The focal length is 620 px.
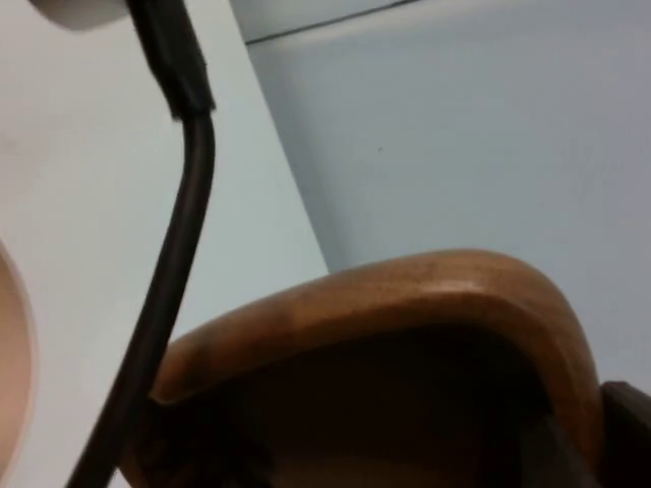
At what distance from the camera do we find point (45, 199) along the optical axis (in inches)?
14.05

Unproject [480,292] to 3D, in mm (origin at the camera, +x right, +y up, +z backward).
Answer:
(22, -4, -89)

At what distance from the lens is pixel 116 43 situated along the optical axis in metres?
0.40

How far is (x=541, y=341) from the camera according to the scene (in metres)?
0.09

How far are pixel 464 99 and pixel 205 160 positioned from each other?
1.333 ft

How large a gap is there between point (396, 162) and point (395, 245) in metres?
0.09

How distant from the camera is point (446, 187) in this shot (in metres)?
0.52

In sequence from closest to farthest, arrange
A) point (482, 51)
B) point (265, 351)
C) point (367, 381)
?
point (265, 351), point (367, 381), point (482, 51)

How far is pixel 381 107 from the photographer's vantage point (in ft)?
1.67

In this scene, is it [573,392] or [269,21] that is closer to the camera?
[573,392]

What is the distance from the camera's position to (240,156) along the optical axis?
49.8 cm

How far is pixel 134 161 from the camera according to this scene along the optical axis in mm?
410

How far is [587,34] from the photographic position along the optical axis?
40.7 centimetres

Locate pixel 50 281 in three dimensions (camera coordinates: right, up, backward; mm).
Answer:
(-157, -11, -358)

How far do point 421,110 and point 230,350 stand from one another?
431 mm

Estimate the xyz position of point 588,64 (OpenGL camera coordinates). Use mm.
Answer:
(176, 132, -418)

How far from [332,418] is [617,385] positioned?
54mm

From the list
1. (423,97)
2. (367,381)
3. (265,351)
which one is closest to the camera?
(265,351)

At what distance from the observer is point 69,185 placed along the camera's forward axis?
0.37m

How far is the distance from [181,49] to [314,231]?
1.712 feet

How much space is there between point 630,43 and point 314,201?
0.30m

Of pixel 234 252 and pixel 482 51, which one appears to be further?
pixel 234 252

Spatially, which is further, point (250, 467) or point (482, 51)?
point (482, 51)
